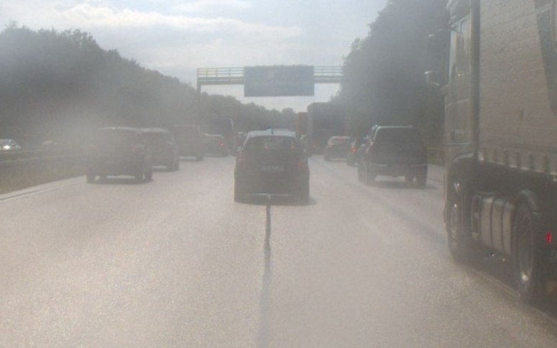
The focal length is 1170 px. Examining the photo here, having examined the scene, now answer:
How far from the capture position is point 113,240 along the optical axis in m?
17.0

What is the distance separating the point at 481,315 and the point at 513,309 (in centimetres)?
29

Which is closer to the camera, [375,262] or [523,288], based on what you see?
[523,288]

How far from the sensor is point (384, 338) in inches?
354

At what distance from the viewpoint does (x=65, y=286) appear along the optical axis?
471 inches

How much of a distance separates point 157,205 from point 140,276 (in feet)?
42.4

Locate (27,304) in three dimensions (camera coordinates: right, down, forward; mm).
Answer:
(-2254, 1112, 10515)

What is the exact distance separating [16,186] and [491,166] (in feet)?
66.8

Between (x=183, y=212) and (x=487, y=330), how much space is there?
13907 millimetres

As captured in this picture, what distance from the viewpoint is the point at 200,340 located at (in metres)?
8.69

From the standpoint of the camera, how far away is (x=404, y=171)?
35590 millimetres

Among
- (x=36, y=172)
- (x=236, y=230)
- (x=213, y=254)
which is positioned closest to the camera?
(x=213, y=254)

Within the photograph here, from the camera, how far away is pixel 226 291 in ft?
37.7

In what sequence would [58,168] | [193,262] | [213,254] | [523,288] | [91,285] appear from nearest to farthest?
[523,288] → [91,285] → [193,262] → [213,254] → [58,168]

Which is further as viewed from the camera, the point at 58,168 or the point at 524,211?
the point at 58,168

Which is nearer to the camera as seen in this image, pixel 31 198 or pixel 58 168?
pixel 31 198

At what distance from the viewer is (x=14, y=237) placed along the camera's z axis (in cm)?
1746

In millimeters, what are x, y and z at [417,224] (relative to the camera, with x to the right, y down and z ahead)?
(2489, 851, 20982)

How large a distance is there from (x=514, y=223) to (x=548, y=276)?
1.69ft

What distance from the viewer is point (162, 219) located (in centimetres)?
2105

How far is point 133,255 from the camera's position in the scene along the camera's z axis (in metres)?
14.8

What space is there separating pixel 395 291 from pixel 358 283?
2.43ft

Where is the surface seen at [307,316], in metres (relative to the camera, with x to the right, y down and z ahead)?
(0.25, 1.17, 10.11)
